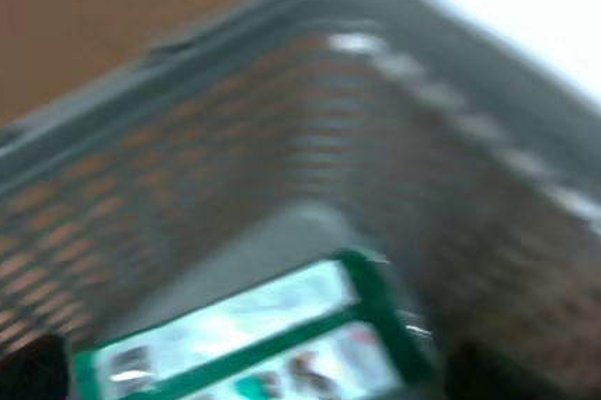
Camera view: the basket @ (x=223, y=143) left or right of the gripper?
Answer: Looks like left.
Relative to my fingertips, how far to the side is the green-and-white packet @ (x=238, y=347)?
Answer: Estimate: 0.6 inches to the left.
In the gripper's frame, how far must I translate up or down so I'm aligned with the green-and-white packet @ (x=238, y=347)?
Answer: Move the gripper 9.0 inches down.
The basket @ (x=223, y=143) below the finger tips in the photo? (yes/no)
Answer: No.
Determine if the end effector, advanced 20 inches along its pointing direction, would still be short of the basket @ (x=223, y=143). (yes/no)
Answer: No.
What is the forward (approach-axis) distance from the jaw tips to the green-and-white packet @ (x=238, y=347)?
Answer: About 9.4 inches, forward only.
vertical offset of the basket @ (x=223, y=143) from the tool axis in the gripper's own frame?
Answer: You'd move 1.6 inches down.
